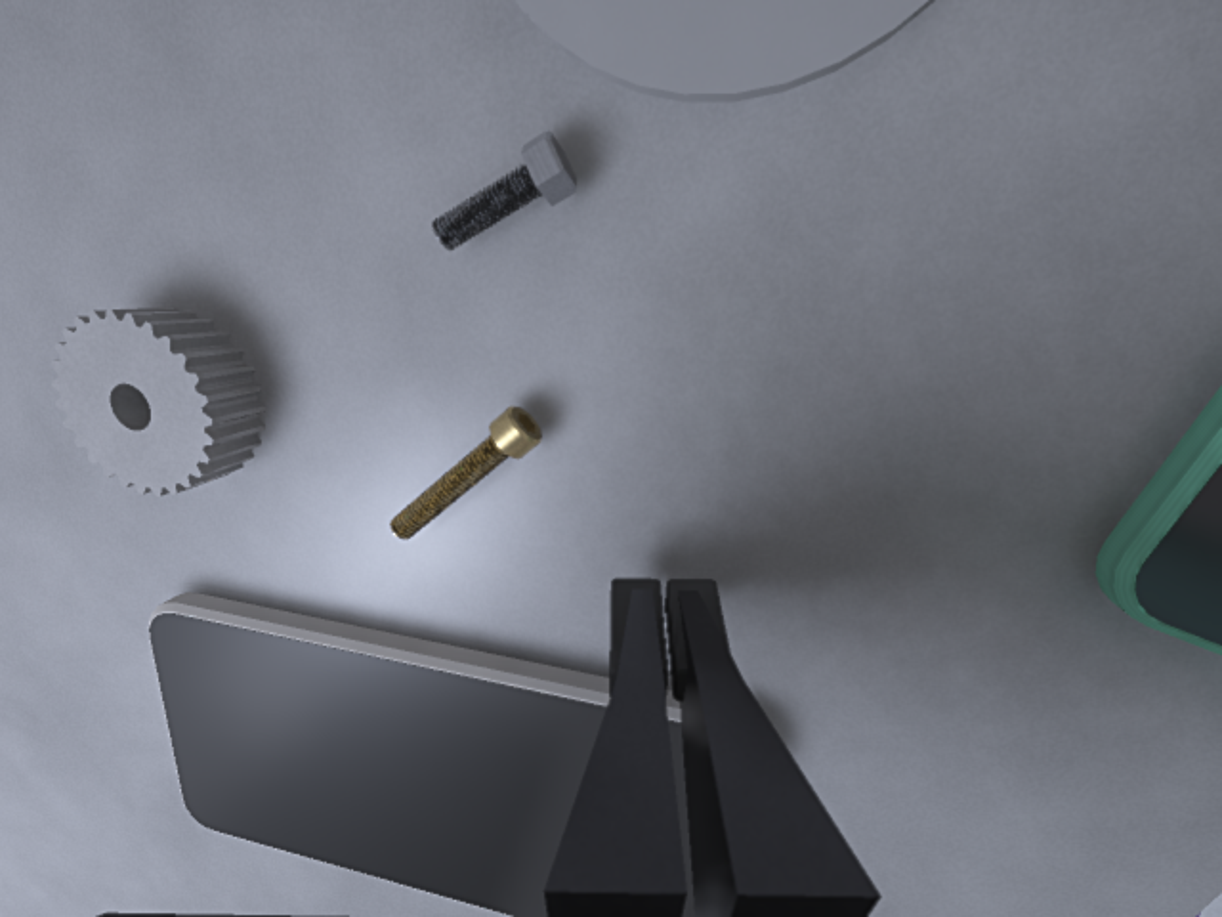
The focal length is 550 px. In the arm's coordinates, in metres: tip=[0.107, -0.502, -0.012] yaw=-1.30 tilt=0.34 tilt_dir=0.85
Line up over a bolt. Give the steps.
Bolt: pixel (470, 470)
Where the gripper would land: (665, 577)
Offset right in the picture ≈ -0.039 m
Offset up in the picture ≈ 0.023 m
Picture right, in the arm's axes = (cos(yaw), sin(yaw)) = (cos(-1.30), sin(-1.30)) = (0.267, -0.964)
Picture up, in the arm's axes = (-sin(yaw), cos(yaw)) = (0.964, 0.267)
Move = offset right · picture right + offset up · picture up = -0.039 · (0.267, -0.964) + 0.023 · (0.964, 0.267) = (0.012, 0.044) m
Target = tip + move = (0.107, -0.502) + (0.012, 0.044) = (0.119, -0.458) m
Distance to move = √(0.012² + 0.044²) = 0.046 m
Lined up to begin with (within 0.02 m)? 0.046 ≥ 0.02, so no
